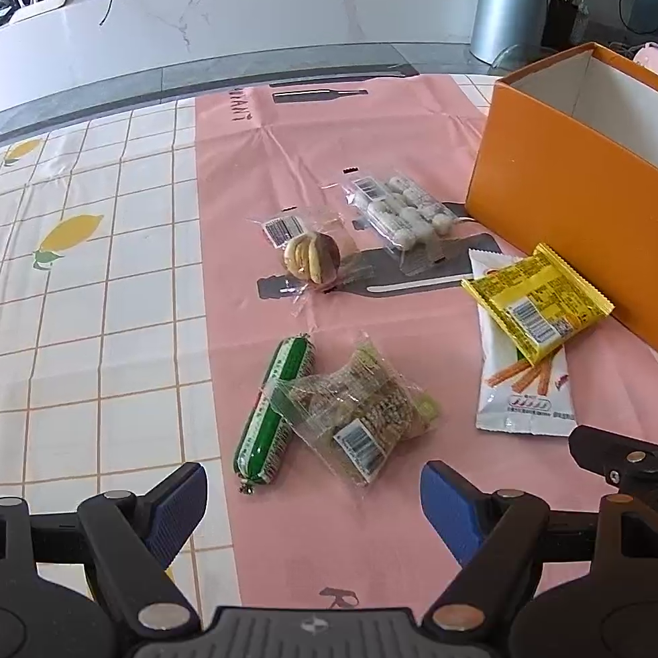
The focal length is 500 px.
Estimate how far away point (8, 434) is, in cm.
26.4
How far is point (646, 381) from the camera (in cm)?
28.1
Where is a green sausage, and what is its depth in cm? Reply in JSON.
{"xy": [257, 459], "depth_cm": 23.8}
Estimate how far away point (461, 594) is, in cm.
6.5
